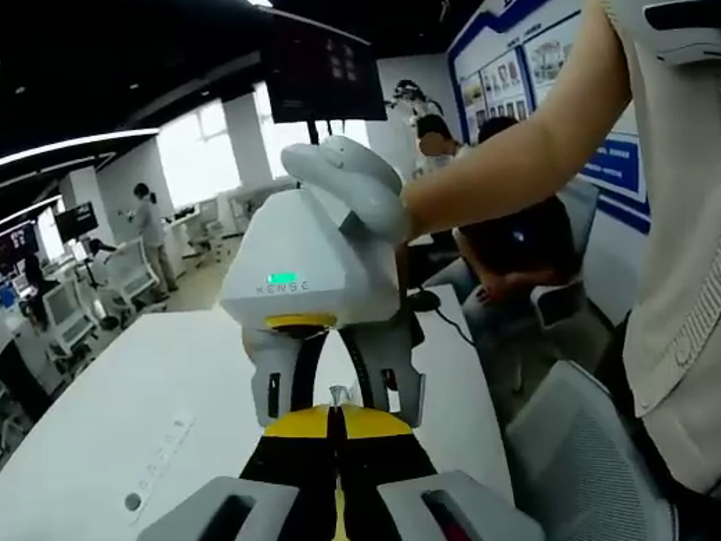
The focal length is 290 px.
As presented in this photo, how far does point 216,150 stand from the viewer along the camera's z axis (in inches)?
174.06

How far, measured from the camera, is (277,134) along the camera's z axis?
4.389m

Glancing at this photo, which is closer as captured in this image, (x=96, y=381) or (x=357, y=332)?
(x=357, y=332)

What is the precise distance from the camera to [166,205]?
15.400 feet

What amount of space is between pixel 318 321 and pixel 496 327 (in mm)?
1157

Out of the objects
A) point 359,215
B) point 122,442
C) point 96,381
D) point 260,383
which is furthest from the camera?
point 96,381

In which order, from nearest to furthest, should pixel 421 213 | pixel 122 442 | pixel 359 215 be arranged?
pixel 359 215 → pixel 421 213 → pixel 122 442

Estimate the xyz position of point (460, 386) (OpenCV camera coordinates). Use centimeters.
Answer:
(18.3, 20.8, 47.8)

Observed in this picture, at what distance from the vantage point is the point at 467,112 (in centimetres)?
350.4

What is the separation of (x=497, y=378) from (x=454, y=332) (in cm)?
88.9

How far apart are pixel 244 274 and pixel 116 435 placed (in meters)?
0.697

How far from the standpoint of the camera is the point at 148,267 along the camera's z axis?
99.36 inches

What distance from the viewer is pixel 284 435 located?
0.270 feet

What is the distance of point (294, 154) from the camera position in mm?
108

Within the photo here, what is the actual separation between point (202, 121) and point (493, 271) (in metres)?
5.297

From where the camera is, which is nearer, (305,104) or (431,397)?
(431,397)

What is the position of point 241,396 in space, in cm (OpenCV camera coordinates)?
(-24.4, 26.5, 53.5)

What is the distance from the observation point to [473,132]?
3457 mm

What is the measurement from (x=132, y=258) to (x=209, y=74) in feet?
9.477

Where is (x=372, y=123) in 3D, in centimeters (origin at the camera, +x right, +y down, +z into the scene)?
(23.0, -229.6, 419.7)

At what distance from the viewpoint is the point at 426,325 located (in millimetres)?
665

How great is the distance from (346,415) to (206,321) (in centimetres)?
90.6

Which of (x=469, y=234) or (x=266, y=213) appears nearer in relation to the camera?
(x=266, y=213)
